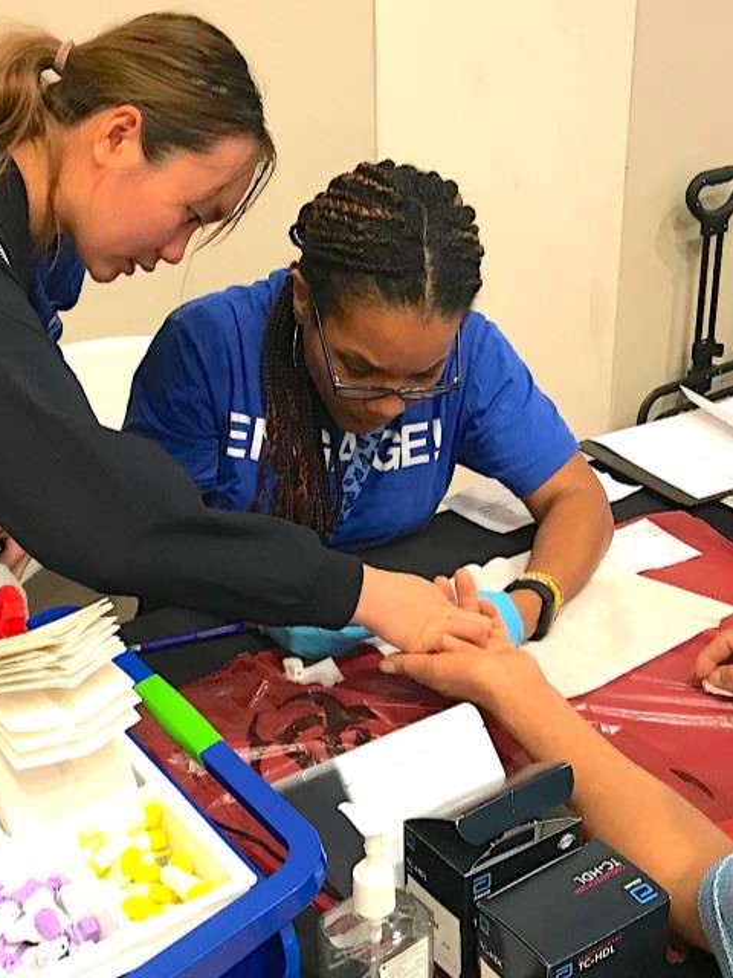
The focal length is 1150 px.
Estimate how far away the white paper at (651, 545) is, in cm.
141.7
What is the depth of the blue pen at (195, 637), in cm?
123.2
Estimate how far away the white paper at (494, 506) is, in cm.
155.0
